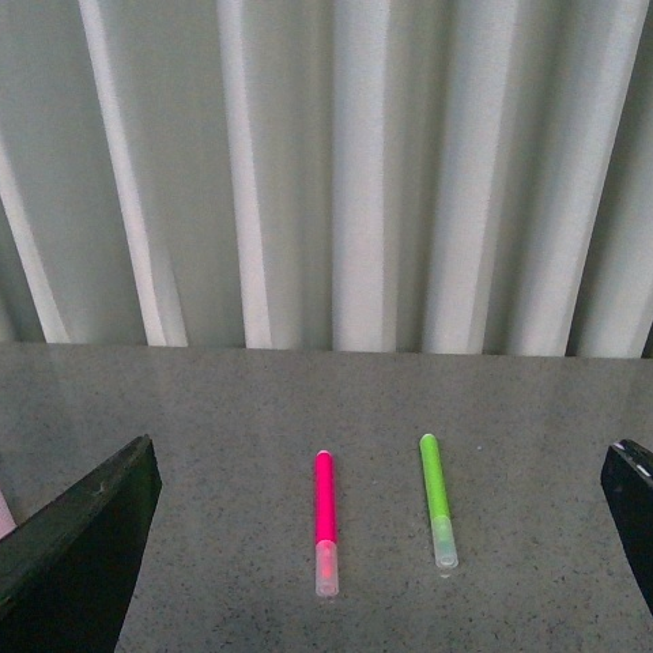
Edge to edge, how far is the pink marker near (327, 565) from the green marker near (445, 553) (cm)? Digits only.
7.0

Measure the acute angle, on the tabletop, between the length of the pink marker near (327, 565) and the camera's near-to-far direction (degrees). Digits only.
1

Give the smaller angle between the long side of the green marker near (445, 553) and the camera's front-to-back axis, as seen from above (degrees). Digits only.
3

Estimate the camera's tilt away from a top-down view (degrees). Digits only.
62

